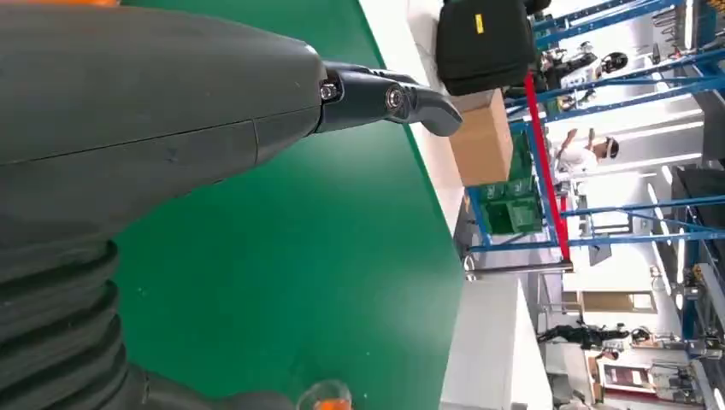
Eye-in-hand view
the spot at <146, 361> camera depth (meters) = 0.241
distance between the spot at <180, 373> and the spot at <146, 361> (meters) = 0.029
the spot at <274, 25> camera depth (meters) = 0.407
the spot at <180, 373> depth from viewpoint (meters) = 0.261
